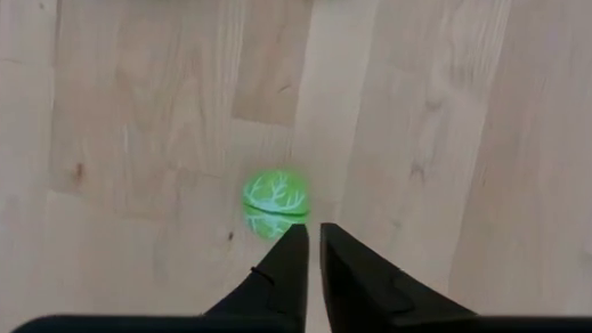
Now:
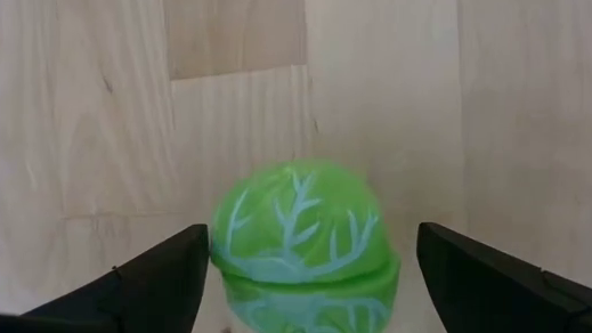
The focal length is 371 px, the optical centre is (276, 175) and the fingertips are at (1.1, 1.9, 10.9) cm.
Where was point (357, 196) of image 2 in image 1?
[300, 186]
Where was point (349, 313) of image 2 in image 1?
[289, 225]
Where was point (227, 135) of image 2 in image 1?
[251, 148]
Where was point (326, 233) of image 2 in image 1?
[287, 196]
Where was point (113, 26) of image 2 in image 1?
[210, 87]
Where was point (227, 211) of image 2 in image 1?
[253, 182]
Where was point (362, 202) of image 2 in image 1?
[301, 188]
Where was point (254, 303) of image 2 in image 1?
[256, 216]
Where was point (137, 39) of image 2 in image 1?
[220, 96]
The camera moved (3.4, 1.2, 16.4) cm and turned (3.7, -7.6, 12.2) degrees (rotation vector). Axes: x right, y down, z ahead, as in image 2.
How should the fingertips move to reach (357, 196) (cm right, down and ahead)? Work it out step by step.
Match in image 1: (300, 186)
Lens distortion: small
With the camera's turn undone = (300, 186) rotated by (-3.7, 7.6, -12.2) degrees = (354, 200)
Disparity in y = 200 - 196 = 4 px, too small to triangulate
Depth by eye ≈ 9.1 cm
Right of the camera = (x - centre x) * depth / focal length = (357 - 276) * 9.1 / 371 = 2.0 cm
Down from the camera = (y - centre y) * depth / focal length = (196 - 175) * 9.1 / 371 = 0.5 cm
From the fingertips = (right, down, depth) - fingertips = (2.0, 0.5, 9.1) - (1.1, 1.9, 10.9) = (0.9, -1.4, -1.8) cm
Between the fingers? no
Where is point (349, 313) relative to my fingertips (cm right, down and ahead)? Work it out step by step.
Match in image 1: (289, 225)
Lens distortion: small
With the camera's turn undone = (289, 225) rotated by (-3.7, 7.6, -12.2) degrees = (352, 241)
Disparity in y = 241 - 313 = -72 px
Pixels from centre = 241 - 175 = 66 px
Depth = (focal length * move down - pixels from centre * move ahead) / disparity = (371 * 1.2 - 66 * 16.4) / (-72) = (445.2 - 1082.4) / (-72) = -637.2 / (-72) = 8.9 cm
Right of the camera = (x - centre x) * depth / focal length = (349 - 276) * 8.9 / 371 = 1.8 cm
Down from the camera = (y - centre y) * depth / focal length = (313 - 175) * 8.9 / 371 = 3.3 cm
From the fingertips = (right, down, depth) - fingertips = (1.8, 3.3, 8.9) - (1.1, 1.9, 10.9) = (0.7, 1.4, -2.0) cm
Between the fingers? yes
